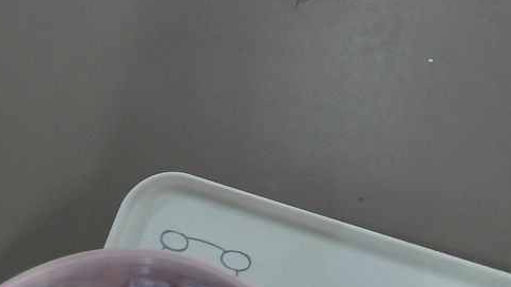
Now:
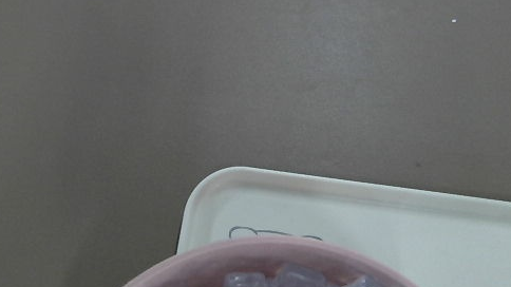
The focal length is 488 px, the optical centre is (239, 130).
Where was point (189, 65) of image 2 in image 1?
[158, 64]
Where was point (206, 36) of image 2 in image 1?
[180, 38]
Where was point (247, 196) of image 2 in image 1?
[186, 202]
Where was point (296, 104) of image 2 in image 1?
[253, 120]
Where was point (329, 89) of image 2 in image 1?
[290, 109]
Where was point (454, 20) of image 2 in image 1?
[431, 60]
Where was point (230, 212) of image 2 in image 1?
[166, 215]
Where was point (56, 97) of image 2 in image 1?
[24, 75]
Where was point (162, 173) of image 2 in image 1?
[109, 166]
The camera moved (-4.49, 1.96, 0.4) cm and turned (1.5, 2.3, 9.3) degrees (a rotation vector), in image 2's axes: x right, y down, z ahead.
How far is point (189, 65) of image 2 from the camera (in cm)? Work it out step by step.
In image 1: (158, 64)
Lens distortion: small
Without the rotation = (158, 64) rotated by (-1.5, -2.3, -9.3) degrees = (129, 92)
Parallax in x = 129 - 189 = -60 px
Pixels from centre = 129 - 239 = -110 px
Depth = (focal length × move right - pixels from centre × move ahead) / parallax = (488 × (-4.49) - (-110) × 0.4) / (-60) = (-2191.12 - (-44)) / (-60) = -2147.12 / (-60) = 35.8 cm
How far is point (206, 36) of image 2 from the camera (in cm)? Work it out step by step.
In image 1: (180, 38)
Lens distortion: small
Without the rotation = (180, 38) rotated by (-1.5, -2.3, -9.3) degrees = (147, 63)
Parallax in x = 147 - 206 = -59 px
Pixels from centre = 147 - 239 = -92 px
Depth = (focal length × move right - pixels from centre × move ahead) / parallax = (488 × (-4.49) - (-92) × 0.4) / (-59) = (-2191.12 - (-36.8)) / (-59) = -2154.32 / (-59) = 36.5 cm
